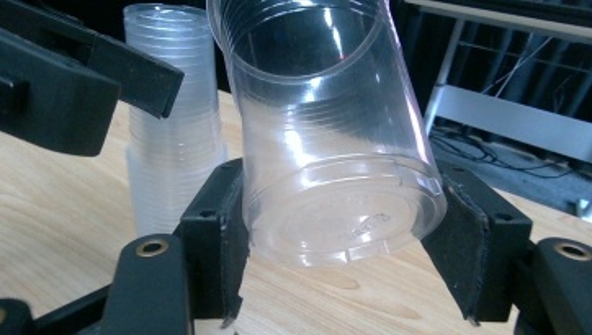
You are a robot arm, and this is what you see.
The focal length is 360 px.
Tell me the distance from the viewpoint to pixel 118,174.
about 37.9 centimetres

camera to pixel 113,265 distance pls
about 27.6 centimetres

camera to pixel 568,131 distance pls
about 142.5 centimetres

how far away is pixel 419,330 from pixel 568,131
about 157.6 centimetres

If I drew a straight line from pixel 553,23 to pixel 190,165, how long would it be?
about 99.8 centimetres

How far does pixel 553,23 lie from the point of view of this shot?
about 85.3 centimetres

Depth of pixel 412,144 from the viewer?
about 7.6 centimetres

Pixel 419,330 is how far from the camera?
about 25.6 centimetres

